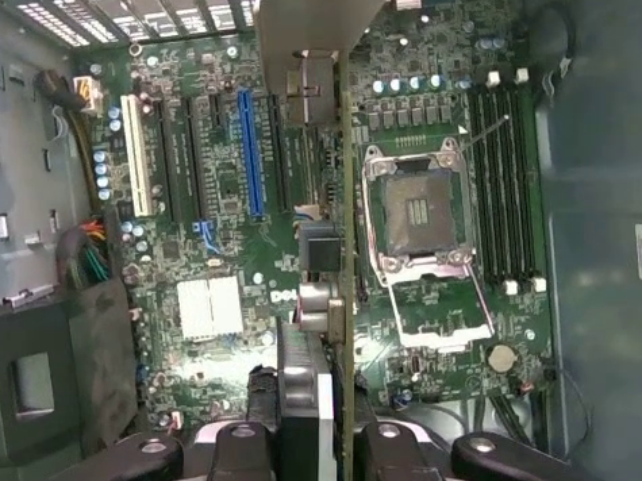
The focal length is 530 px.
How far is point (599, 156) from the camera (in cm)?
30.9
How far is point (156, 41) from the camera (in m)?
0.381
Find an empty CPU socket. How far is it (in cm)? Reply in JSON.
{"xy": [416, 222], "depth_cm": 38.4}
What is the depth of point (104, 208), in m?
0.383
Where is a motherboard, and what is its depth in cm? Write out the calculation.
Position in the image: (215, 301)
Opposite edges: (113, 235), (537, 176)
Size in pixels = √((537 − 113)² + (235 − 176)²) = 428 px
Actual size ≈ 30.9 cm
Depth = focal length × actual size ÷ size in pixels = 530 × 30.9 ÷ 428 = 38.3 cm
